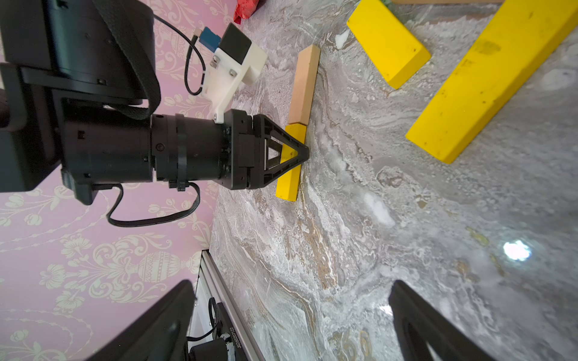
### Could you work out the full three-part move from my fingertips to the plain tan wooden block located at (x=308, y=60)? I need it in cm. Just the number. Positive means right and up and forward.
+2.1, +9.6, +22.0

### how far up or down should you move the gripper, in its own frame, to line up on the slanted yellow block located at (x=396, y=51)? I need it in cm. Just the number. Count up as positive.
+9.9

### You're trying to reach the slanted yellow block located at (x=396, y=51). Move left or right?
right

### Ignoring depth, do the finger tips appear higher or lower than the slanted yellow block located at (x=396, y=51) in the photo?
lower

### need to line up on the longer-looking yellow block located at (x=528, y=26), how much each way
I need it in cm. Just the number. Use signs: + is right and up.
+11.7, +10.5

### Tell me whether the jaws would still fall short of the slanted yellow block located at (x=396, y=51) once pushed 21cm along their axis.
no

